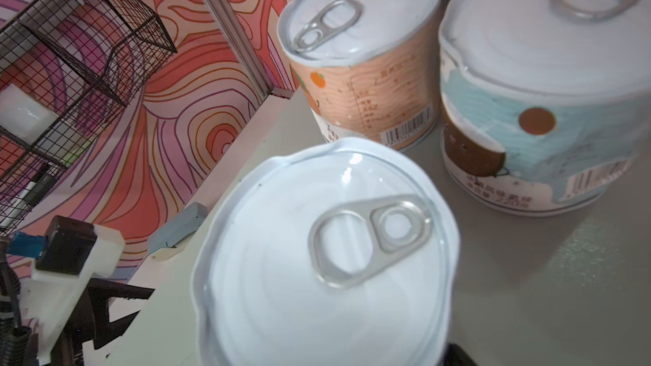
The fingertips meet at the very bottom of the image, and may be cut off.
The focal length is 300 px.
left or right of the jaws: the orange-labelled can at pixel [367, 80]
right
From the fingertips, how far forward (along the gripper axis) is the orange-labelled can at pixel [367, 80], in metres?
0.068 metres from the fingertips.
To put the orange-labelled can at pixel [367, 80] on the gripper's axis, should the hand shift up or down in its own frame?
You'd move up.
